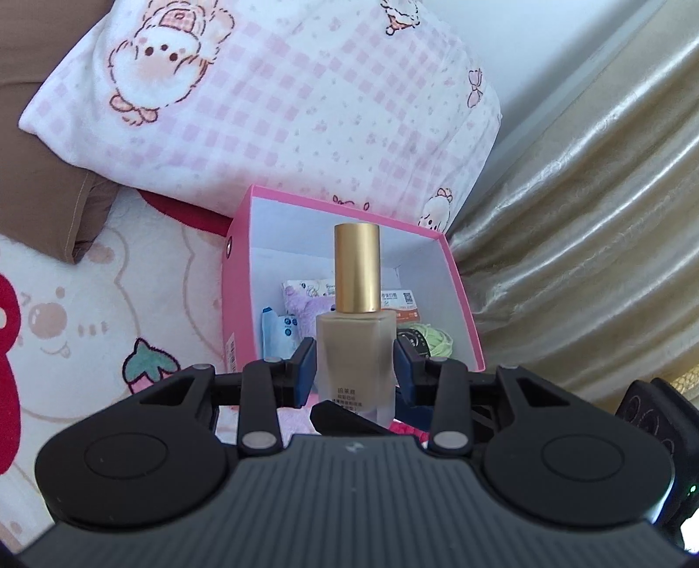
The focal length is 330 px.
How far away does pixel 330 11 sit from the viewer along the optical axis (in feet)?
0.90

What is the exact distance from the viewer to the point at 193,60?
0.728ft

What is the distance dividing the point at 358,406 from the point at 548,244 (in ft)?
2.02

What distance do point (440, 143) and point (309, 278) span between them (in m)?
0.28

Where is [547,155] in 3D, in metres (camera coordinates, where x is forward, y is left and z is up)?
(0.559, -0.403, 0.234)

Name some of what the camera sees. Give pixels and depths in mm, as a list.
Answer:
- cartoon blanket (86, 327): 237 mm
- beige curtain (589, 241): 529 mm
- box (245, 280): 262 mm
- frosted beige bottle (355, 349): 140 mm

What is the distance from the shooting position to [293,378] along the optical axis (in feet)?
0.33

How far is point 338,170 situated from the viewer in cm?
40.6

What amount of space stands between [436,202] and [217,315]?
1.235 feet

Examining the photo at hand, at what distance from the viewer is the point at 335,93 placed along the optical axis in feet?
1.13

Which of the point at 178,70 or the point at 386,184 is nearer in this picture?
the point at 178,70

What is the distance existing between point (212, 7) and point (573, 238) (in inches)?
27.05

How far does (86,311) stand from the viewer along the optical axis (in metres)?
0.24

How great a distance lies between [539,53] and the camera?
54.1 centimetres

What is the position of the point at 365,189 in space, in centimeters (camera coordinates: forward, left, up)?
(43.7, -1.8, 10.8)

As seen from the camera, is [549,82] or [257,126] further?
[549,82]

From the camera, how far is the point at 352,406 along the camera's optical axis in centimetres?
14.1

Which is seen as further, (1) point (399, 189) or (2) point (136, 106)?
(1) point (399, 189)
